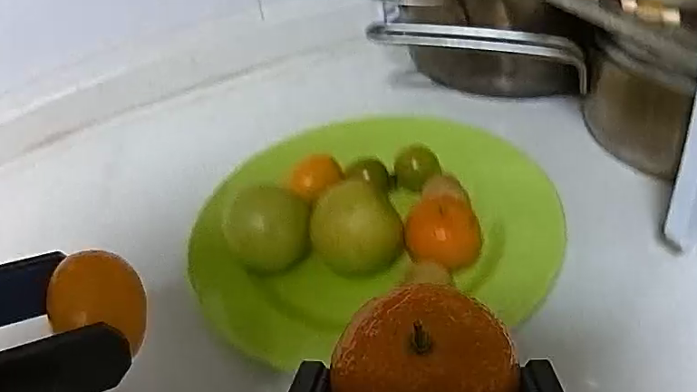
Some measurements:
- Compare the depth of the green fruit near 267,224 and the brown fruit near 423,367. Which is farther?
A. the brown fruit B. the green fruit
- B
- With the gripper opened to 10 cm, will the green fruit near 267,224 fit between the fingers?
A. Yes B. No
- A
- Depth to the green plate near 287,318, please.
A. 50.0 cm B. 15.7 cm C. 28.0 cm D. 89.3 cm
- C
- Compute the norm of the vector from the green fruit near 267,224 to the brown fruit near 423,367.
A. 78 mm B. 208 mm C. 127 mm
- B
